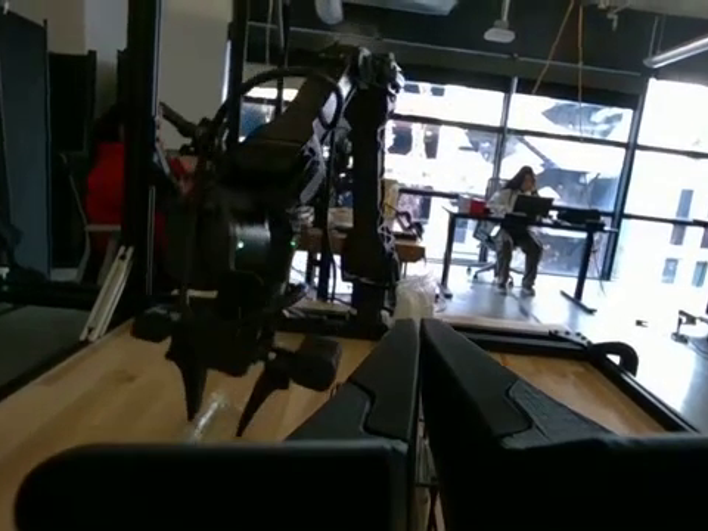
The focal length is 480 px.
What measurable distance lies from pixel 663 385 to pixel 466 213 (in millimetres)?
1843

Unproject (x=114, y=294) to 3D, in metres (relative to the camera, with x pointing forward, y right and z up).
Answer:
(0.706, -0.342, -0.041)

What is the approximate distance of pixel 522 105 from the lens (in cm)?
409.2

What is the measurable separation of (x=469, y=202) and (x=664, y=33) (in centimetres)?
217.5

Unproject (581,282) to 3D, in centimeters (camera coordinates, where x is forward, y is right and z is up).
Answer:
(396.5, 193.4, -14.4)

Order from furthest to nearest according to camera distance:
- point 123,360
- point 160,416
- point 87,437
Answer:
point 123,360 → point 160,416 → point 87,437

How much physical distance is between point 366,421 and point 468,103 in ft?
14.504

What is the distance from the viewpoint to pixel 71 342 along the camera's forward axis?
639 millimetres

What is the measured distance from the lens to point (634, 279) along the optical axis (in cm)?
433.0

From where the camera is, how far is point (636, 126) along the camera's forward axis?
4.012 metres

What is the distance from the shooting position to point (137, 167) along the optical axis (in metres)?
0.716

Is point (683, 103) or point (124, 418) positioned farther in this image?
point (683, 103)

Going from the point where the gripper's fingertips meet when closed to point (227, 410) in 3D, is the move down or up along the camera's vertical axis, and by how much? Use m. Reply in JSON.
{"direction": "down", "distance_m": 0.134}

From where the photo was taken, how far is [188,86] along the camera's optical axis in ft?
11.692

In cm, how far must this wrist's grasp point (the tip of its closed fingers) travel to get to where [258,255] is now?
29.0

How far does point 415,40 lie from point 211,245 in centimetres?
406.1

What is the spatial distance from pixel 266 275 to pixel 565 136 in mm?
4338

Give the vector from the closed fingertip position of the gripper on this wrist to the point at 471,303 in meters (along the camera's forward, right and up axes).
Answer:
(3.413, 0.854, -0.260)

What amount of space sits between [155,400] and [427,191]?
12.548ft

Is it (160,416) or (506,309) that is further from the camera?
(506,309)

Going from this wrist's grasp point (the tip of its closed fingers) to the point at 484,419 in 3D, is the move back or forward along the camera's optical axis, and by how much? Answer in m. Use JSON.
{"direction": "back", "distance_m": 0.044}

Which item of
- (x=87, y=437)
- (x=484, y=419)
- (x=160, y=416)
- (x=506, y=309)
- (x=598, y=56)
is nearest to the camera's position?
(x=484, y=419)

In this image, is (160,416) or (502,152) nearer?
(160,416)

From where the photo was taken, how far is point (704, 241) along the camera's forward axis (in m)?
4.025

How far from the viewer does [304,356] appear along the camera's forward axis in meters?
0.469

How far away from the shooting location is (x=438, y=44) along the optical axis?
3.925 meters

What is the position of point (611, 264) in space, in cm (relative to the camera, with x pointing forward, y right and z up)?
(423.4, 234.5, 0.7)
